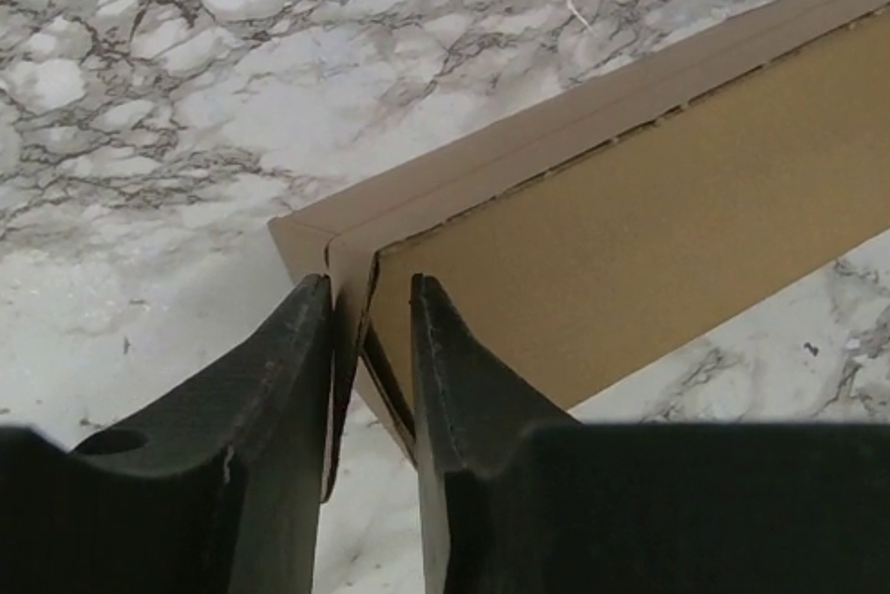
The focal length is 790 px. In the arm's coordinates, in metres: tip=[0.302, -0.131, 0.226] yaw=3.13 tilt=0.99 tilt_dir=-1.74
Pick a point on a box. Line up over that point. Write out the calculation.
Box: pixel (634, 209)
Where the gripper would land: (364, 290)
Error right in the picture: about 0.070 m
Error up in the picture: about 0.019 m
Picture right, in the arm's axes = (cos(yaw), sin(yaw)) = (cos(3.13), sin(3.13)) = (-1.000, 0.012)
Picture up, in the arm's axes = (-sin(yaw), cos(yaw)) = (-0.012, -1.000)
Move = error right * picture right + error up * picture up = 0.070 * (-1.000, 0.012) + 0.019 * (-0.012, -1.000) = (-0.070, -0.018) m
Goal = tip + move = (0.302, -0.131) + (-0.070, -0.018) = (0.232, -0.149) m
Distance to move = sqrt((-0.070)^2 + (-0.018)^2) = 0.072 m
Lined up before the move (within 0.02 m)? 0.072 >= 0.02, so no
